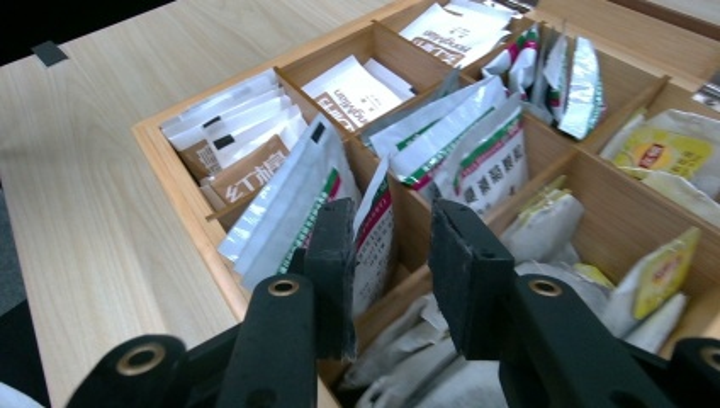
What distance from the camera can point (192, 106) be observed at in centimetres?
18.5

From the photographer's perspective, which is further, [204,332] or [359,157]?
[204,332]

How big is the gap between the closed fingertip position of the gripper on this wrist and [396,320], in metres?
0.04

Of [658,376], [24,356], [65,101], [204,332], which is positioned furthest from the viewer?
[65,101]

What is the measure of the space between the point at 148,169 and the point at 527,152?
0.25 metres

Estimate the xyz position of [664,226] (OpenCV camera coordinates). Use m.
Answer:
(0.118, 0.009, 0.141)

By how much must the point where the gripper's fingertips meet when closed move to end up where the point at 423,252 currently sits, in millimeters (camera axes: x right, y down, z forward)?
(19, 12, 46)

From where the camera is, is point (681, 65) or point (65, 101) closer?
point (681, 65)

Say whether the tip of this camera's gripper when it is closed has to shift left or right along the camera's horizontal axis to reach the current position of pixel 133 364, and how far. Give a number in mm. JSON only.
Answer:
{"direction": "left", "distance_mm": 44}

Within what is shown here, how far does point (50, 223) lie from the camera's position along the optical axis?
0.25m

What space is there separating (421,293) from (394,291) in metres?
0.01

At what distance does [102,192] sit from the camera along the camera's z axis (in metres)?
0.26

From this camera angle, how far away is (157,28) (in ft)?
1.26

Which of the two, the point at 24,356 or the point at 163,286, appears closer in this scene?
the point at 163,286

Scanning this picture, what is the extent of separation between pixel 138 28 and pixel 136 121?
0.510 feet

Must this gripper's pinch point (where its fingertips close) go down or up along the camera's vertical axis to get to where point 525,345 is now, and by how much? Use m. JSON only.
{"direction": "down", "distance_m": 0.016}

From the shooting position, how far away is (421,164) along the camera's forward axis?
148 millimetres

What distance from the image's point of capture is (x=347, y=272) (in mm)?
79

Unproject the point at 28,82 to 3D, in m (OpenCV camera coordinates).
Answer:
(-0.309, -0.114, 0.343)

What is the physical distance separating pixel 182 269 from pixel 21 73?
30.2cm

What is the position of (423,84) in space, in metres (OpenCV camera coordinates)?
(0.038, -0.070, 0.214)

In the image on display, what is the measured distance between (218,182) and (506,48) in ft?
0.56

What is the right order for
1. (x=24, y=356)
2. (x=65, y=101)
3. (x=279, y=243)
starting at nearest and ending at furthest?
1. (x=279, y=243)
2. (x=24, y=356)
3. (x=65, y=101)

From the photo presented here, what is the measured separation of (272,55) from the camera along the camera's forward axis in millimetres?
340

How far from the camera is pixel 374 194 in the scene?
0.15 metres

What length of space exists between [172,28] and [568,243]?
41.3 cm

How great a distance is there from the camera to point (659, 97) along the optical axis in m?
0.18
